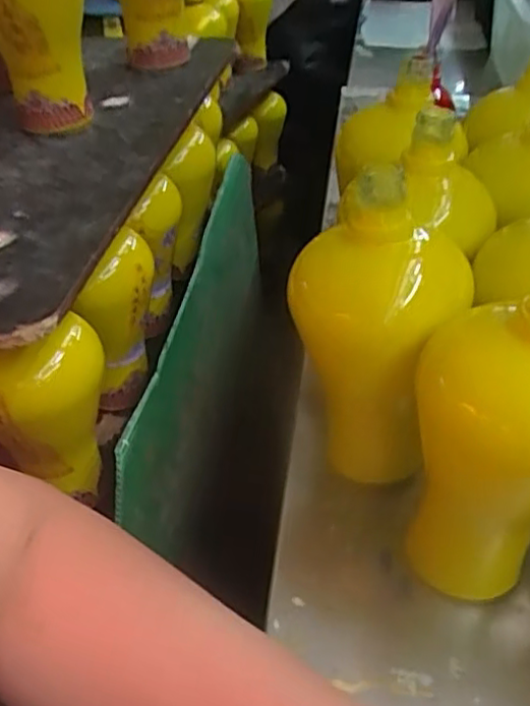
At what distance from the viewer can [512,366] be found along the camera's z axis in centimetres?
33.6

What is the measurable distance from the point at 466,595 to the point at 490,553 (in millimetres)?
39

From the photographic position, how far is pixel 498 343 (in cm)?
34.8

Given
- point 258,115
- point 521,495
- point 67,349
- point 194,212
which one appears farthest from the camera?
point 258,115

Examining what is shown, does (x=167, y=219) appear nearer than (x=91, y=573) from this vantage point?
No

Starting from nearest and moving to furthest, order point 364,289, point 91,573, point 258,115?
point 91,573
point 364,289
point 258,115

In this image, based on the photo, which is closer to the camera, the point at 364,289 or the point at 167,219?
the point at 364,289

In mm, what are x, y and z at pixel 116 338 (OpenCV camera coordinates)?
(-131, -12, 596)

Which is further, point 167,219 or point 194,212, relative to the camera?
point 194,212

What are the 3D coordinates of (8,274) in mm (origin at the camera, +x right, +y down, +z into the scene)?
(-167, -51, 437)

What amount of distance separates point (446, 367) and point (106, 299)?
0.31 m

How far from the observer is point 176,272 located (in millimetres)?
820

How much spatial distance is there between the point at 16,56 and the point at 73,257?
21.5 cm

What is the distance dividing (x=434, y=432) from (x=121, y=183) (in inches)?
12.23

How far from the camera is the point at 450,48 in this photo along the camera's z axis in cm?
109.9

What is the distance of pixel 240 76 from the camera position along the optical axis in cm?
117.9

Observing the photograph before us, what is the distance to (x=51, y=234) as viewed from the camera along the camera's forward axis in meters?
0.47

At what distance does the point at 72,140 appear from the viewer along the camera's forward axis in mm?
590

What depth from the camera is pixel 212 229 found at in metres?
0.73

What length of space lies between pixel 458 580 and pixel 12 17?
0.51m

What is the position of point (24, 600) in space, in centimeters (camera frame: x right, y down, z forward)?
(-9.9, 10.2, 26.7)

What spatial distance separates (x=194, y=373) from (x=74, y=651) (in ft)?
1.37

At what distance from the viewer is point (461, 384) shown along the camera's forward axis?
35.6 centimetres
